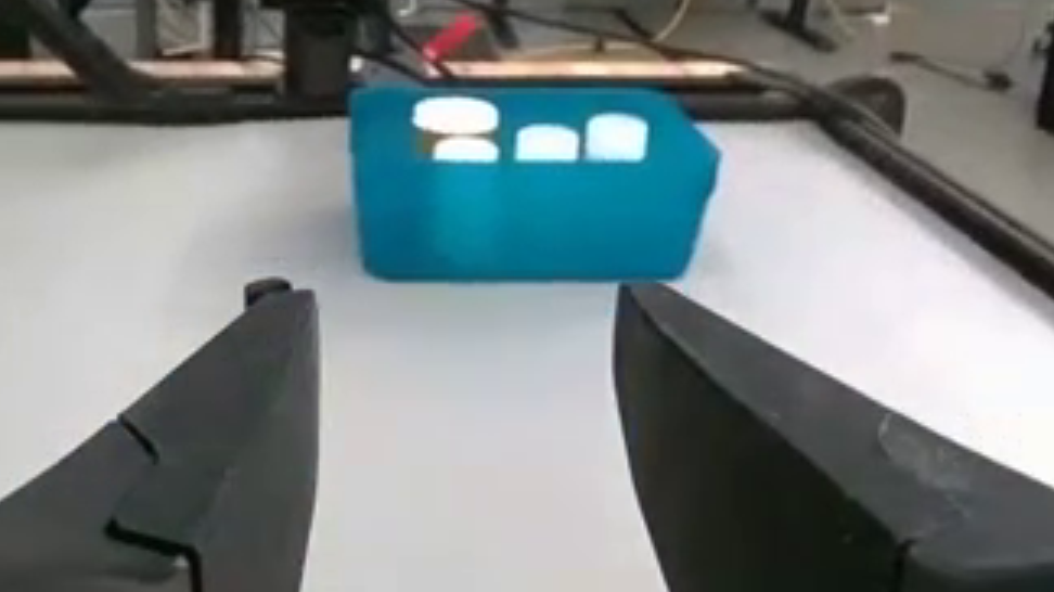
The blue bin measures 18.3 cm across.
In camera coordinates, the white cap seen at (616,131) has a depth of 60.2 cm.
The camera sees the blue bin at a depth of 54.4 cm.
